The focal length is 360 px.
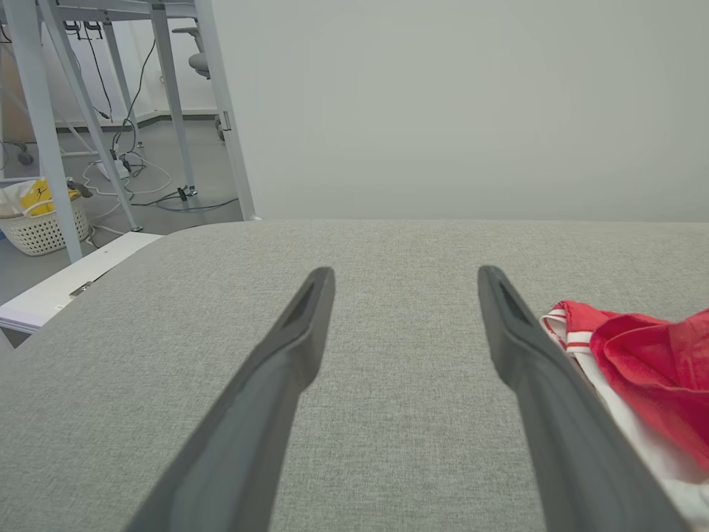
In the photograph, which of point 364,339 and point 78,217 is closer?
point 364,339

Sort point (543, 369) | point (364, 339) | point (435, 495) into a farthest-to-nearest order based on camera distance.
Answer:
point (364, 339), point (435, 495), point (543, 369)

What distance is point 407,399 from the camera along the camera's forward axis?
24.0cm

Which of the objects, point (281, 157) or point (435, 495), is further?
point (281, 157)

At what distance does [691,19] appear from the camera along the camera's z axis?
17.96 inches

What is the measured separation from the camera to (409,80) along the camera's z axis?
59.0 centimetres

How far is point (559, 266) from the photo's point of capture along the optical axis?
34.5cm

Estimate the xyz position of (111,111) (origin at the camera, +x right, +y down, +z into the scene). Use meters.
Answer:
(-1.544, -0.992, 2.376)

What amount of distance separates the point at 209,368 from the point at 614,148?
0.701 metres

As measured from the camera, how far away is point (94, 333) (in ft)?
1.105

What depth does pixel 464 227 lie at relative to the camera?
442 mm

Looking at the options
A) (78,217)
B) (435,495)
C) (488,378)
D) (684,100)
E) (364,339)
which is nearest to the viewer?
(435,495)

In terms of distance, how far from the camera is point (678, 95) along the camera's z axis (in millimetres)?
514

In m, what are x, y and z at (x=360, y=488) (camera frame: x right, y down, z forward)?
(0.004, 0.123, 0.201)

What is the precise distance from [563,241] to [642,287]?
10.4 cm

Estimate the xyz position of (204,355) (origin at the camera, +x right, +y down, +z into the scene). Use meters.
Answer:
(-0.116, 0.069, 0.294)

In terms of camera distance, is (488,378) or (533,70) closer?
(488,378)

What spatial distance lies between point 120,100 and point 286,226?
2543 mm

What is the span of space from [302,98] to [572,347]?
1.956 ft

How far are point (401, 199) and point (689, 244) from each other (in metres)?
0.466

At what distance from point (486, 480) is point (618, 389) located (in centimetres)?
9.4

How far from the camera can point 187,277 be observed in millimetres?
397

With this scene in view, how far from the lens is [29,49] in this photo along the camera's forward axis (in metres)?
0.837
